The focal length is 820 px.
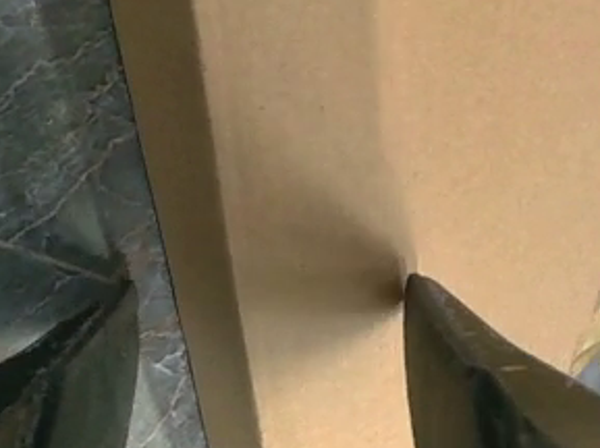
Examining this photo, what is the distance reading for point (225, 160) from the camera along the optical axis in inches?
4.30

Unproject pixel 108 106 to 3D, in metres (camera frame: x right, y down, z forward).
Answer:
(-0.031, -0.019, 0.129)

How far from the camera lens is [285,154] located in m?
0.115

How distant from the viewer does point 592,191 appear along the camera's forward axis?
0.610 feet

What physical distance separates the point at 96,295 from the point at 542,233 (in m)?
0.096

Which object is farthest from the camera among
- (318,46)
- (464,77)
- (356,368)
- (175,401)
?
(175,401)

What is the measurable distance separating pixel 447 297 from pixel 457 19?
44 millimetres

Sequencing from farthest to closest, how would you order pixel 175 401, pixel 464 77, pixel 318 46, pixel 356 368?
pixel 175 401 → pixel 356 368 → pixel 464 77 → pixel 318 46

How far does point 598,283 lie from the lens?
21.7 cm

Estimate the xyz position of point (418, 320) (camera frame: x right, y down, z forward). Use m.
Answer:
(0.019, 0.015, 0.132)

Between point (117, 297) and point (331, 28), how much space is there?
0.189 feet

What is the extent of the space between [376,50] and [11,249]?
0.215 ft

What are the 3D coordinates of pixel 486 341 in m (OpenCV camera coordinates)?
(0.025, 0.016, 0.112)

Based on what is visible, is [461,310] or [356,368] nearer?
[461,310]

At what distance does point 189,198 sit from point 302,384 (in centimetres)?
4.3

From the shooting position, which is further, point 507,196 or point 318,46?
point 507,196

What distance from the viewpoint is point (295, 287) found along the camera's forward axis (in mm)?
131

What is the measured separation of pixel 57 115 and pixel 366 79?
47 millimetres

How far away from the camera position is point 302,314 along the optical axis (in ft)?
0.443

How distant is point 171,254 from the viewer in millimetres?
142

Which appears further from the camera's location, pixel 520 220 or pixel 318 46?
pixel 520 220

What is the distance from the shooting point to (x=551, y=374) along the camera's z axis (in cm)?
10.0

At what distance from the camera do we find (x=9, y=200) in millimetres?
124
